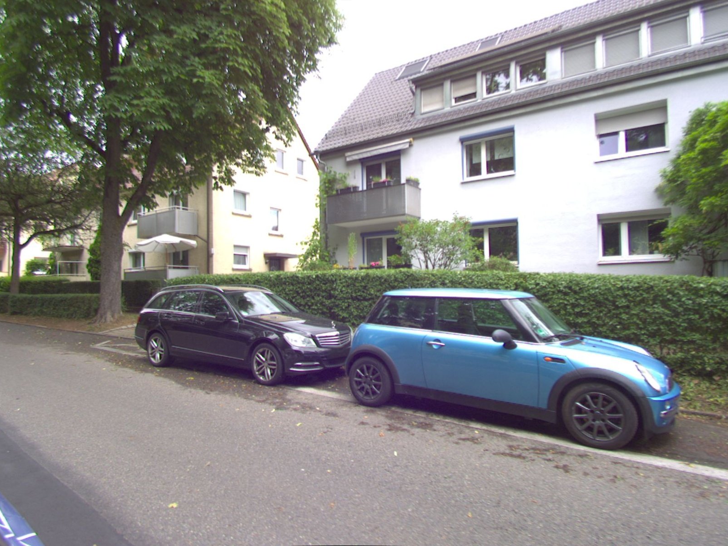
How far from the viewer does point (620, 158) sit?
1295cm

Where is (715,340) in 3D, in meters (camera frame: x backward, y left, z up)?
(-6.24, -4.70, -0.87)

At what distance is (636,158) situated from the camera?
12.8m

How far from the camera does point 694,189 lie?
39.1ft

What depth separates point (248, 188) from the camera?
24822 mm

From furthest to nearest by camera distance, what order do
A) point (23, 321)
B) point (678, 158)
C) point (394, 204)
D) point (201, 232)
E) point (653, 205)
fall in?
1. point (201, 232)
2. point (23, 321)
3. point (394, 204)
4. point (653, 205)
5. point (678, 158)

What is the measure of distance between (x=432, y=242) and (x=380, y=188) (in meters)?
3.76

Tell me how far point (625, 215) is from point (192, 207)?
19693 mm

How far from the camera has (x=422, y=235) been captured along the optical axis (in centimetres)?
1332

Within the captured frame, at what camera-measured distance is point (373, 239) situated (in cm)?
1766

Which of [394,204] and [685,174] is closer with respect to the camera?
[685,174]

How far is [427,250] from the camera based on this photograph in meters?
13.0

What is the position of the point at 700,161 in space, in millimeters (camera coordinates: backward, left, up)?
(-10412, -7532, 2425)

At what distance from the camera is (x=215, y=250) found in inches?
896

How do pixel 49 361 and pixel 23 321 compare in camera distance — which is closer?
pixel 49 361

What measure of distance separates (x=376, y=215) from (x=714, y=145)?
9.29 metres

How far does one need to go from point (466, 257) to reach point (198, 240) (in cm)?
1575

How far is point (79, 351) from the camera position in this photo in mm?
10092

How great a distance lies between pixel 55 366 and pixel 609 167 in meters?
14.3

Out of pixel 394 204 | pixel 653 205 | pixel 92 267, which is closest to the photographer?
pixel 653 205

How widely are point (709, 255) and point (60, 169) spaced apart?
26340 millimetres

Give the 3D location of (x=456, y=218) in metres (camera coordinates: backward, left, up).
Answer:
(-14.39, -2.91, 1.67)

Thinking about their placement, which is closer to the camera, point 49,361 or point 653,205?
point 49,361
